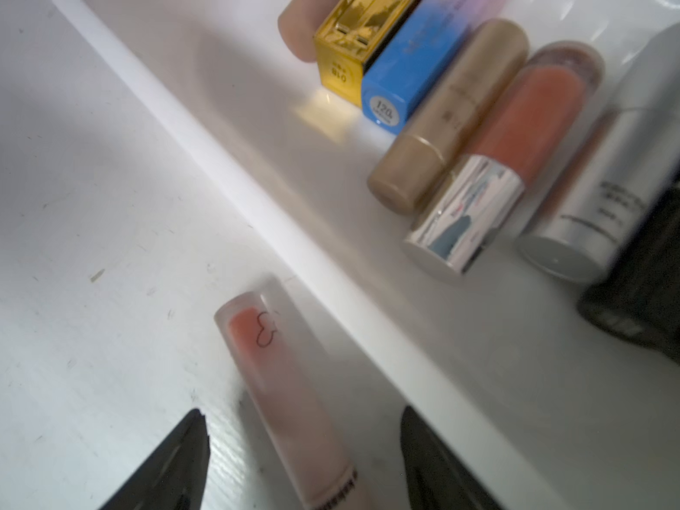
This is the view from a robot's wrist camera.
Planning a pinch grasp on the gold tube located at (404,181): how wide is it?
1.9 centimeters

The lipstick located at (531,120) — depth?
8.9 centimeters

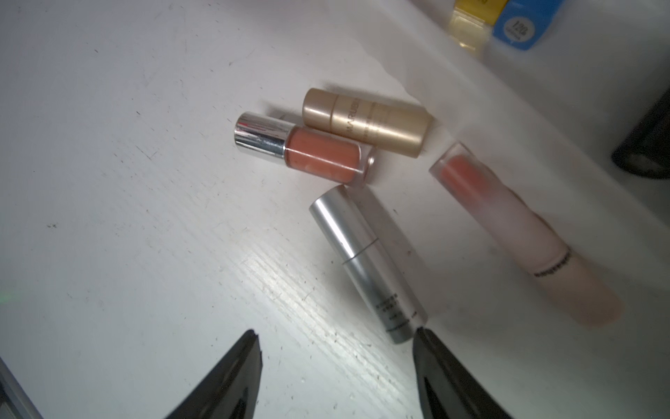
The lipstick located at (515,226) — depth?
10.7 centimeters

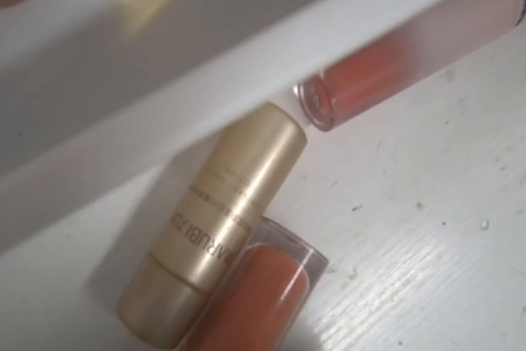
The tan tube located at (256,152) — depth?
8.8 centimeters

